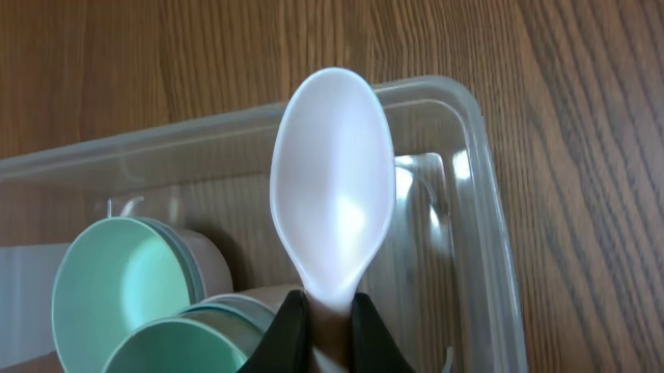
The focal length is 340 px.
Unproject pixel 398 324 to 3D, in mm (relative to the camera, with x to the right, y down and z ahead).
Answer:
(43, 90, 221)

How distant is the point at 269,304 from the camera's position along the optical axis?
158 mm

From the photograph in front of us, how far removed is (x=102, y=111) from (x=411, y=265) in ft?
1.035

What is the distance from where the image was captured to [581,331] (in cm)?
18.9

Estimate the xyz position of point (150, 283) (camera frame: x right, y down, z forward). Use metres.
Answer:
(-0.145, 0.076, 0.265)

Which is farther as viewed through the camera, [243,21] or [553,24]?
[243,21]

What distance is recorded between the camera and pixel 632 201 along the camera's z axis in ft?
0.607

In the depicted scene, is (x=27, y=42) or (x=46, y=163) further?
(x=27, y=42)

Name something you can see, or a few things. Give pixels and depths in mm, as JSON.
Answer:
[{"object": "teal cup", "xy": [187, 347], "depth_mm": 155}, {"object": "bowl", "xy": [109, 280], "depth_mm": 256}, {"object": "spoon", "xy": [332, 197], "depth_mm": 85}, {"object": "container", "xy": [488, 217], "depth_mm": 119}]

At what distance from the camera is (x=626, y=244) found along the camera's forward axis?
0.185m

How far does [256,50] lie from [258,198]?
0.389 feet

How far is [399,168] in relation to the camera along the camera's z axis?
226 mm

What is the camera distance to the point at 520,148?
8.05 inches

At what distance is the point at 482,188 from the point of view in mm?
120

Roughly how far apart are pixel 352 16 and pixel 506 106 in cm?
12.5

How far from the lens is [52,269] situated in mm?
257

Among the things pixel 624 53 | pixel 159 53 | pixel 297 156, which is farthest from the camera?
pixel 159 53

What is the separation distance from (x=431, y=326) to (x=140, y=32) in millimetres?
349
